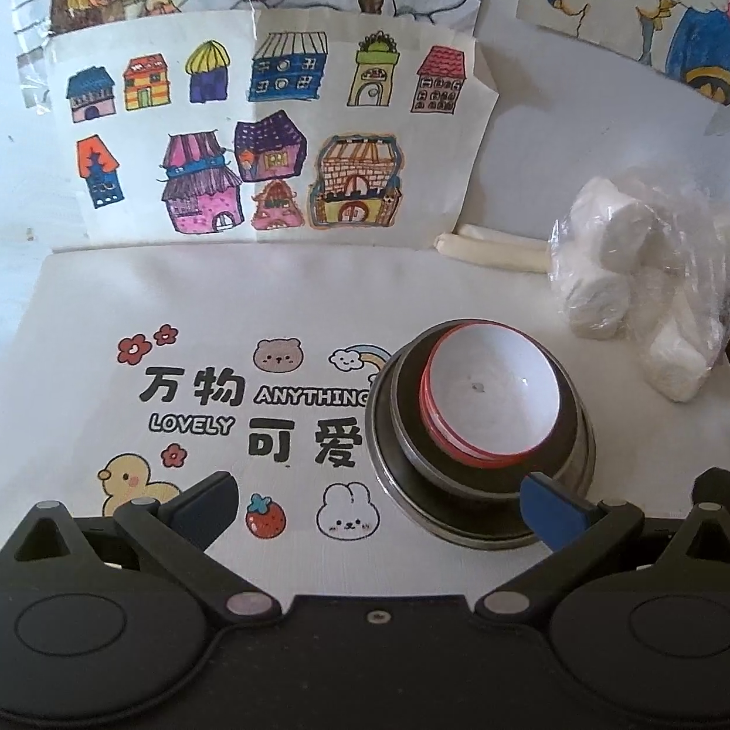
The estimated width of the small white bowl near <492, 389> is 9.1 cm.
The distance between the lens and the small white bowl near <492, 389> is 29.6 cm.
